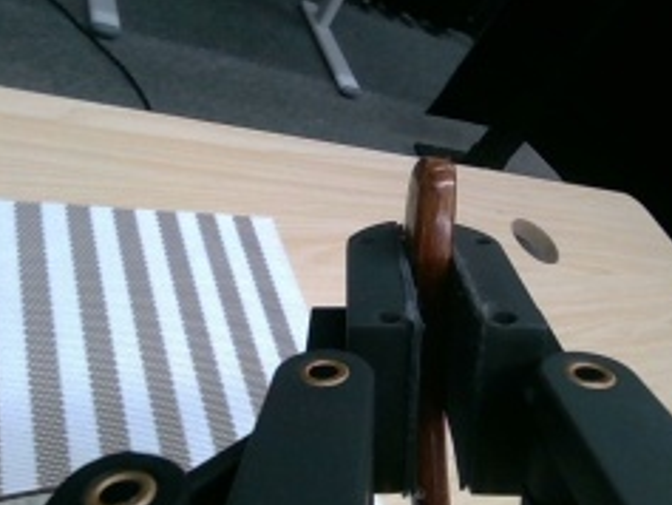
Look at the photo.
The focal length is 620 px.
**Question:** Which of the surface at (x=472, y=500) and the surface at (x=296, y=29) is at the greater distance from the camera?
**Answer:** the surface at (x=296, y=29)

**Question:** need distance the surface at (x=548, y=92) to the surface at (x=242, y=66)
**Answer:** 2.8 feet

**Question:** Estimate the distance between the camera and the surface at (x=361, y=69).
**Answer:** 6.8 feet

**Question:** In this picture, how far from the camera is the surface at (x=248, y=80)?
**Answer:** 5.6 feet

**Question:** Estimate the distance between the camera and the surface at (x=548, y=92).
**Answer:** 5.4 feet

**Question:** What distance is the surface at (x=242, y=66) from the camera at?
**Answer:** 5.7 feet

